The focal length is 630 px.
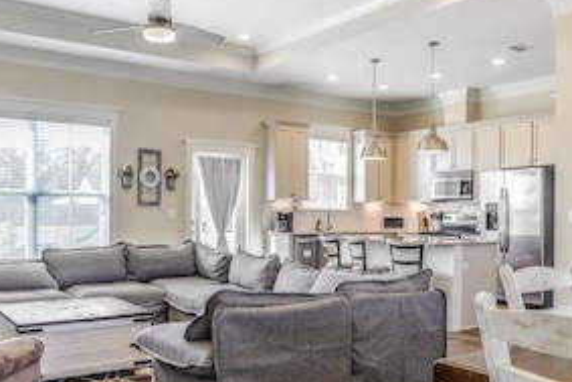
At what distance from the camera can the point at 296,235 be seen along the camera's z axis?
8868 millimetres

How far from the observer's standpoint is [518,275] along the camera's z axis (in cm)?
218

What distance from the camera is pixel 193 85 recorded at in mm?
8462

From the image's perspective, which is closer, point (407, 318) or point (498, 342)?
point (498, 342)

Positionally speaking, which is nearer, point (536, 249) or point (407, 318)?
point (407, 318)

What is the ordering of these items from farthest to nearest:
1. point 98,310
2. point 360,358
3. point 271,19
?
point 271,19 → point 98,310 → point 360,358

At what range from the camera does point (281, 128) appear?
29.9 feet

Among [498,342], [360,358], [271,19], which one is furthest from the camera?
[271,19]

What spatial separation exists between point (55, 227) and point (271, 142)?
10.5 feet

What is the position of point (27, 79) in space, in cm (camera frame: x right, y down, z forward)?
(-296, -126, 730)

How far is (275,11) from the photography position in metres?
6.63

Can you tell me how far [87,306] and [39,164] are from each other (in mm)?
3226

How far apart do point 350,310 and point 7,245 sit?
4.98 metres

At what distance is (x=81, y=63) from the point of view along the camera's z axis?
24.9ft

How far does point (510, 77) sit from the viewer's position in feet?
28.9

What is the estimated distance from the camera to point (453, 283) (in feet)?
20.0

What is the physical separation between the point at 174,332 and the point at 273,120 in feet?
19.4

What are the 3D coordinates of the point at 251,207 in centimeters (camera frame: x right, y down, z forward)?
(-49, 24, 902)

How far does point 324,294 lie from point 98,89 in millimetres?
5098

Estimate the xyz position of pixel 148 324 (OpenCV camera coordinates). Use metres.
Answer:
(-1.13, 1.11, 5.15)

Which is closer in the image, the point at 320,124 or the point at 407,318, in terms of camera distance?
the point at 407,318

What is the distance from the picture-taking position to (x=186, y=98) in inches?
333

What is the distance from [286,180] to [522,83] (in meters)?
3.65
